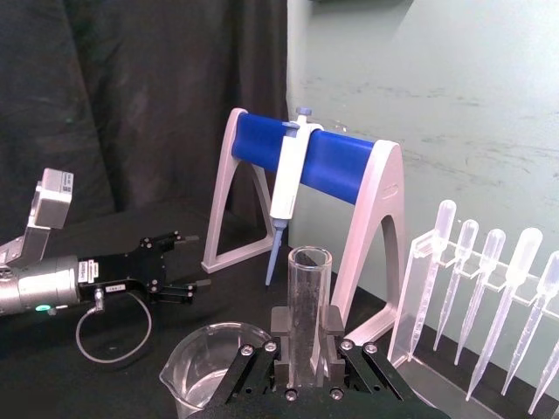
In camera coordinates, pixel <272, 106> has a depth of 90.6 centimetres.
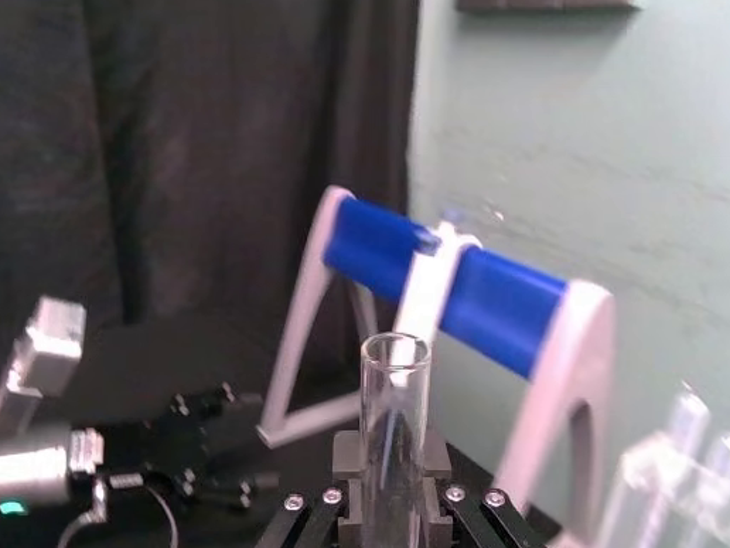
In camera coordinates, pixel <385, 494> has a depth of 14.2 centimetres.
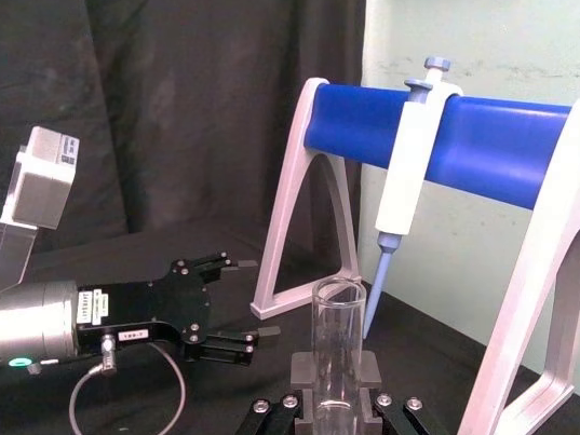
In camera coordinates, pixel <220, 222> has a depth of 78.7 centimetres.
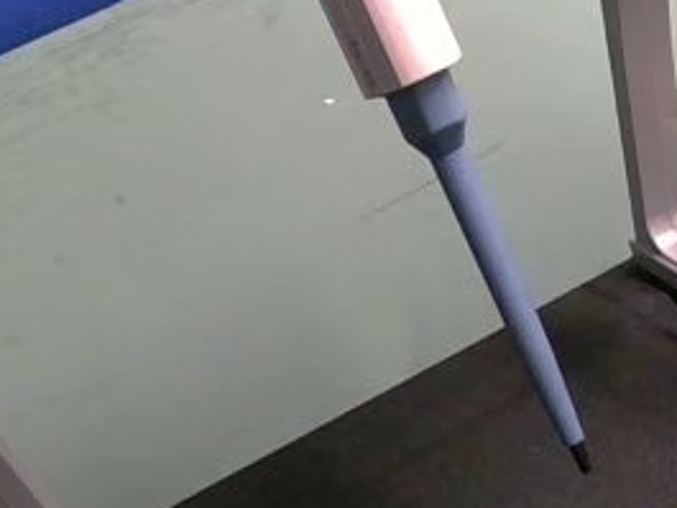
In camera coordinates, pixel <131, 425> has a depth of 73.3 centimetres.
